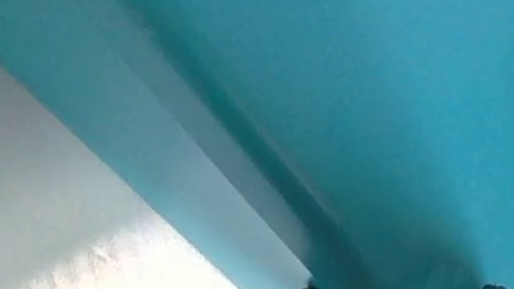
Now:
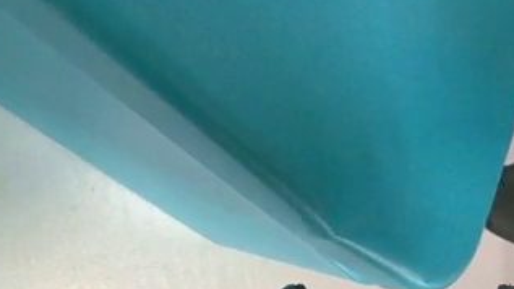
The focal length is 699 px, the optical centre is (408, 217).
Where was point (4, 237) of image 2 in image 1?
[122, 201]
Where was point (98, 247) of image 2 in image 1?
hidden
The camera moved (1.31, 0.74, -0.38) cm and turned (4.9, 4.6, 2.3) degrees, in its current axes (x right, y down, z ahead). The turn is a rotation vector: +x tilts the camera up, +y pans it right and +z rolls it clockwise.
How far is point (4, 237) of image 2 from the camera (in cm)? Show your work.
Same point in image 1: (122, 201)
Lens distortion: small
With the camera's turn undone = (122, 201) rotated by (-4.9, -4.6, -2.3) degrees = (54, 275)
Parallax in x = 54 - 4 = 50 px
Pixels from centre = 54 - 408 = -354 px
Depth = (focal length * move right - pixels from centre * move ahead) / parallax = (699 * 1.31 - (-354) * (-0.38)) / 50 = (915.69 - 134.52) / 50 = 781.17 / 50 = 15.6 cm
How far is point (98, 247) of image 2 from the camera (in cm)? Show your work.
Same point in image 1: hidden, so can't triangulate
Depth by eye ≈ 16.7 cm
